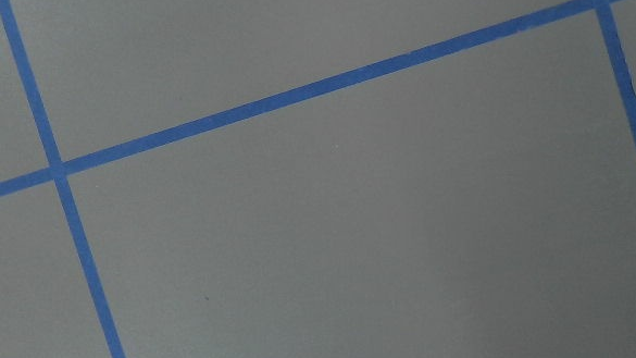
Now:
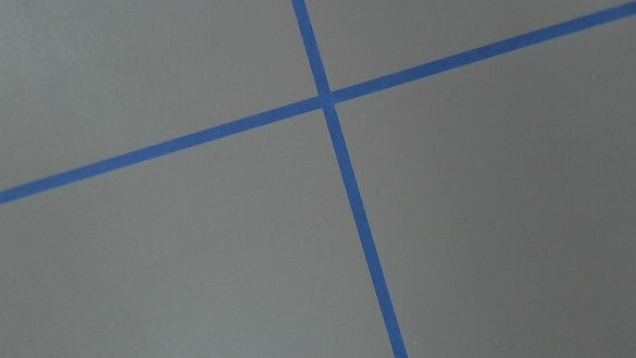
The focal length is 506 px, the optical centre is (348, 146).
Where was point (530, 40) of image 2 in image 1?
[268, 106]
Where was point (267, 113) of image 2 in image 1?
out of view
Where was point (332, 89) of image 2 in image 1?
[63, 160]
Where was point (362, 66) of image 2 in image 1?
[93, 135]
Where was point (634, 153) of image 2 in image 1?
[381, 228]
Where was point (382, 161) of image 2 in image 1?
[117, 236]
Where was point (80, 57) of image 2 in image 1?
out of view
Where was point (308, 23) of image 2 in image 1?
[34, 88]
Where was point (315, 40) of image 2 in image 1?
[43, 107]
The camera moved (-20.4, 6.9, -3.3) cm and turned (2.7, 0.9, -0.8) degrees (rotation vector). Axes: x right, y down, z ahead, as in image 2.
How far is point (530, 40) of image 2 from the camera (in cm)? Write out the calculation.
In image 1: (268, 106)
Lens distortion: small
With the camera's turn undone = (268, 106) rotated by (-2.7, -0.9, 0.8) degrees = (260, 129)
Parallax in x = 260 − 530 = -270 px
Pixels from centre = 260 − 348 = -88 px
Depth = (focal length × move right − pixels from centre × move ahead) ÷ parallax = (506 × (-20.4) − (-88) × (-3.3)) ÷ (-270) = (-10322.4 − 290.4) ÷ (-270) = -10612.8 ÷ (-270) = 39.3 cm
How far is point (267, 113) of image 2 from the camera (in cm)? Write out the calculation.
In image 1: out of view, so can't triangulate
Estimated depth ≈ 40.3 cm
